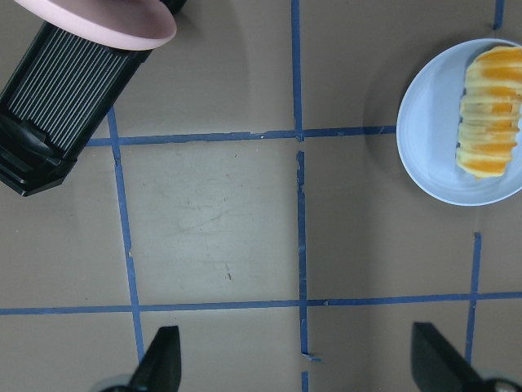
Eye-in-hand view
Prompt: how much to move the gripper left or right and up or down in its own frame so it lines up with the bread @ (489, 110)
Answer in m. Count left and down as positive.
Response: [-0.25, -0.13]

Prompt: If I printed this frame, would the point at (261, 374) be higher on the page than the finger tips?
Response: no

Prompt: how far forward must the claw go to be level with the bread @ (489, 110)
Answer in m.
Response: 0.29

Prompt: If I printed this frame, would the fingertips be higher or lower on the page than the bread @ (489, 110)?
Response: lower

